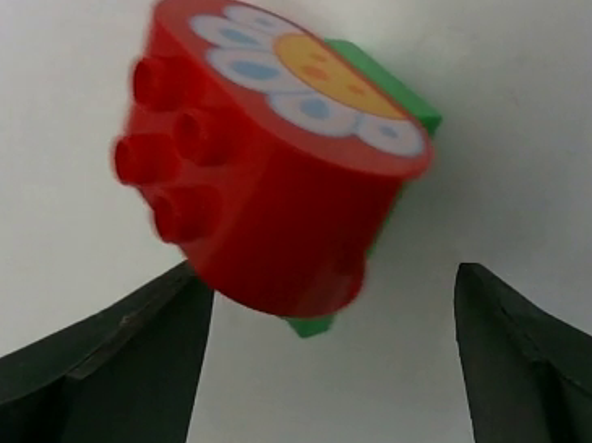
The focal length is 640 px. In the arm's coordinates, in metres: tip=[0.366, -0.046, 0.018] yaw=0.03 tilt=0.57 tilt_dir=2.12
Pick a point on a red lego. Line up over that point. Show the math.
Red lego: at (270, 158)
Where the gripper would land: (353, 243)
Offset right in the image ≈ 0.008 m, after correcting for the viewing angle (in raw pixels, the point is left of the landing spot)
Offset up in the image ≈ 0.044 m
Image right, in the arm's axes = (cos(yaw), sin(yaw)) = (cos(0.03), sin(0.03)) = (1.000, 0.030)
Image up, in the arm's axes = (-sin(yaw), cos(yaw)) = (-0.030, 1.000)
Move = offset right · image right + offset up · image up = 0.008 · (1.000, 0.030) + 0.044 · (-0.030, 1.000) = (0.007, 0.044) m
Goal = tip + move = (0.366, -0.046) + (0.007, 0.044) = (0.373, -0.002) m
Length of the move = √(0.007² + 0.044²) = 0.045 m
Lined up to begin with (within 0.02 m)? 0.045 ≥ 0.02, so no
